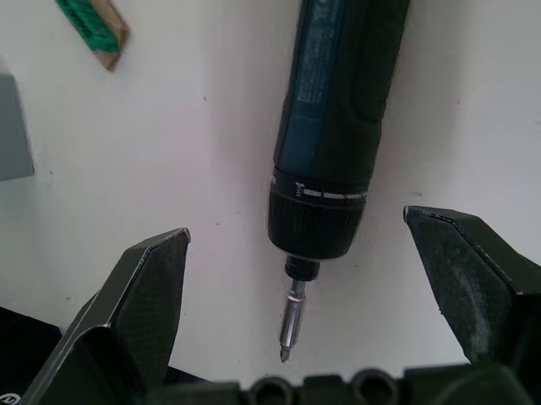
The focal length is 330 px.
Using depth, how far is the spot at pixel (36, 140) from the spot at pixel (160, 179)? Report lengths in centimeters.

10.5

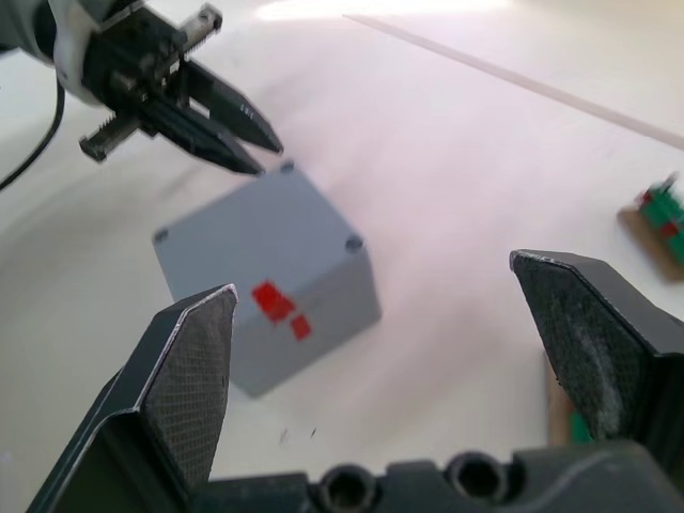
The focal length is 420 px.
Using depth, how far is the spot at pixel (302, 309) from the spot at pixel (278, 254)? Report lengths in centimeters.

2.3

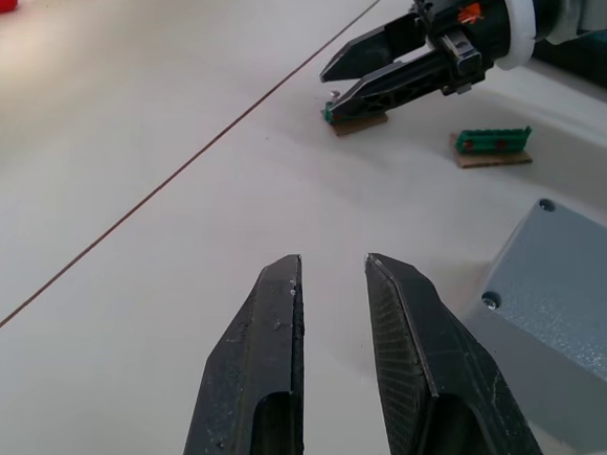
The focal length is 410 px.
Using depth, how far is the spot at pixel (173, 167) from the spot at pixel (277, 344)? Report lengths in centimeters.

24.2

